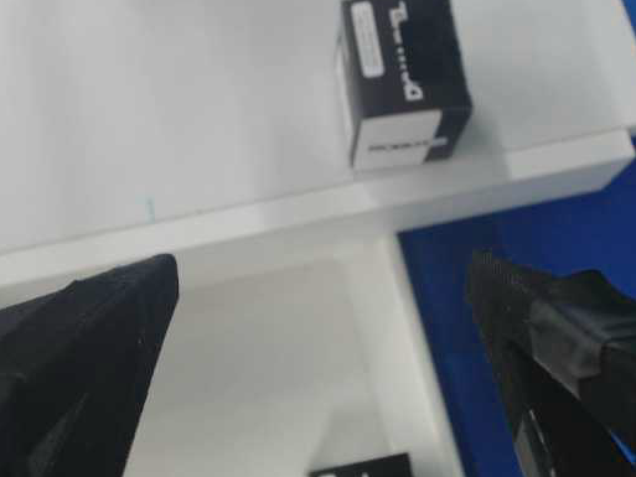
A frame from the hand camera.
<question>What is the distance between the camera and pixel (93, 98) (metres)? Answer in JSON.</question>
<answer>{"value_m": 0.384}</answer>
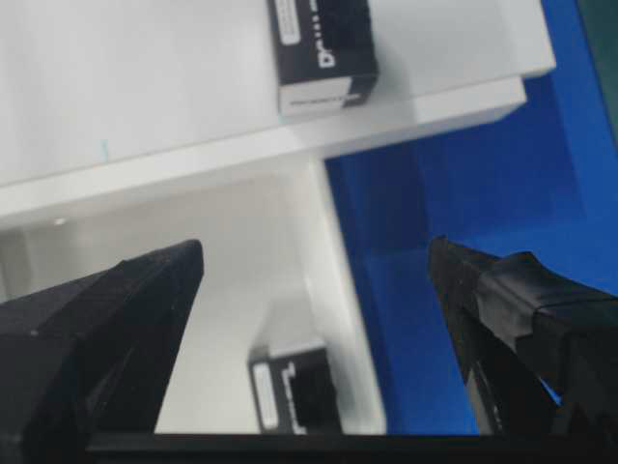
<question>What is the distance between the camera and pixel (49, 81) (metres)? Answer in JSON.</question>
<answer>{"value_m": 0.336}</answer>
